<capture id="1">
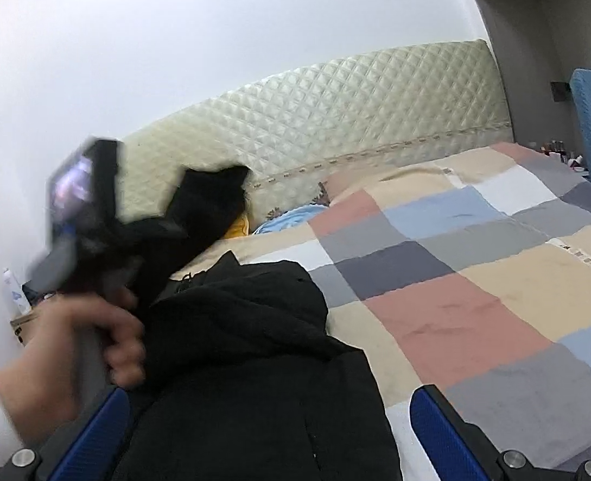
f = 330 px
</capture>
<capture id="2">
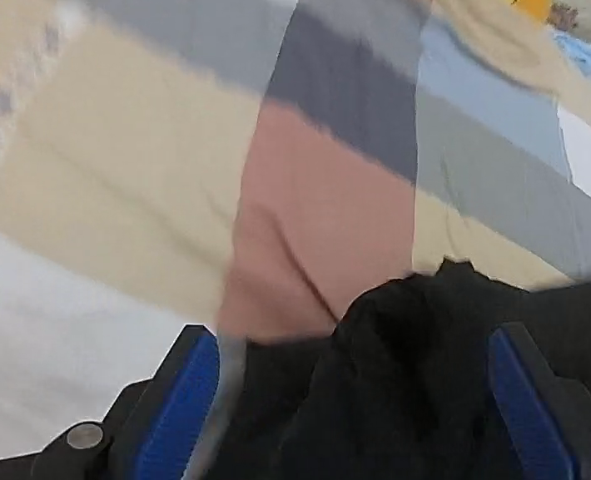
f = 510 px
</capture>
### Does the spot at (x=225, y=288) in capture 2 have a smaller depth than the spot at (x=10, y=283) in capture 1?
Yep

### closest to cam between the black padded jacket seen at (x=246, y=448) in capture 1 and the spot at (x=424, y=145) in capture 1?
The black padded jacket seen at (x=246, y=448) in capture 1

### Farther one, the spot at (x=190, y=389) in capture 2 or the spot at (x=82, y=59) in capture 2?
The spot at (x=82, y=59) in capture 2

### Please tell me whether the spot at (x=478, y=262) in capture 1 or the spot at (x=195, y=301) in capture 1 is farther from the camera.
The spot at (x=478, y=262) in capture 1

